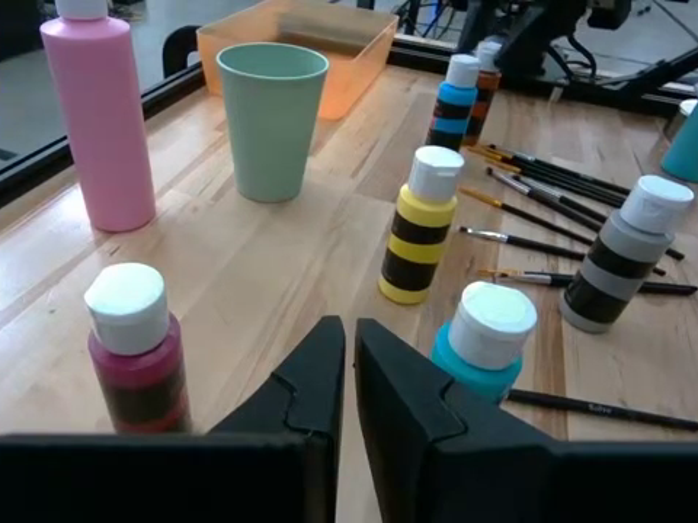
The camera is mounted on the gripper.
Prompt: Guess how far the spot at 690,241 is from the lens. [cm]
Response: 43.7 cm

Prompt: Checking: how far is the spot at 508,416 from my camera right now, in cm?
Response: 6.5 cm

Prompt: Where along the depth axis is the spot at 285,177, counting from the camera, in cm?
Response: 38.0 cm

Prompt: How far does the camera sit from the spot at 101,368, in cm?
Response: 17.1 cm

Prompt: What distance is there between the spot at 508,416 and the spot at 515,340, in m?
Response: 0.120 m

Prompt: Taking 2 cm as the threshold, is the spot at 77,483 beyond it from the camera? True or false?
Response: true

